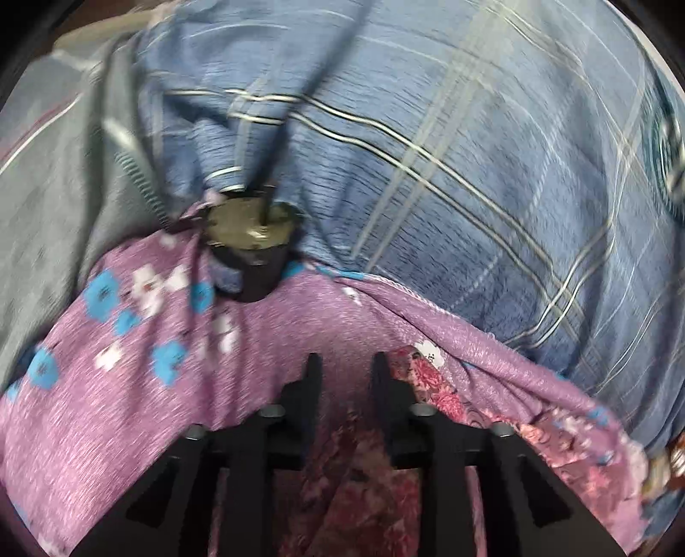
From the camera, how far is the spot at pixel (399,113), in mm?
around 120 mm

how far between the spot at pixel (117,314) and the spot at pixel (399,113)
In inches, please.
around 6.9 in

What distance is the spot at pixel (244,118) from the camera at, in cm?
around 12.3 cm

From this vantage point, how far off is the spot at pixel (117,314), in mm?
around 87 mm

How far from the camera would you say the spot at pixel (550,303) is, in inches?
around 5.3 in

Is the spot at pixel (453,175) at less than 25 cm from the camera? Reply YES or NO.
YES

